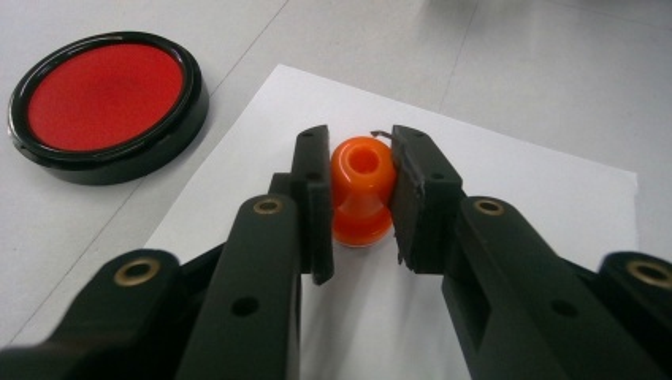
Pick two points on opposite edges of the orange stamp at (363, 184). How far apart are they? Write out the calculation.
Actual size ≈ 3.3 cm
Opposite edges: (363, 136), (363, 246)
Apparent size = 246 - 136 = 110 px
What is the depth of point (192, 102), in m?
0.13
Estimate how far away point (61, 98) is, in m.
0.13
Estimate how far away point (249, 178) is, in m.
0.12
